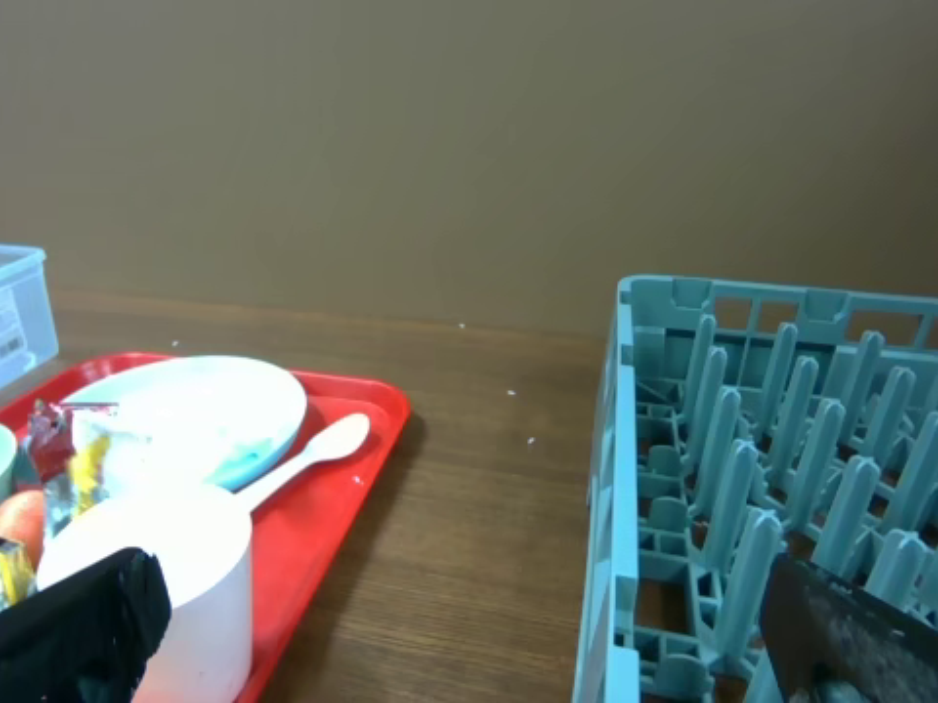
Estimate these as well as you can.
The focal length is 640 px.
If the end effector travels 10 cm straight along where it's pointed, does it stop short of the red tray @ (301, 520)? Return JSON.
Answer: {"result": true}
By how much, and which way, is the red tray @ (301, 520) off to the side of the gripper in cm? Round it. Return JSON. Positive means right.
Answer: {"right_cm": -10}
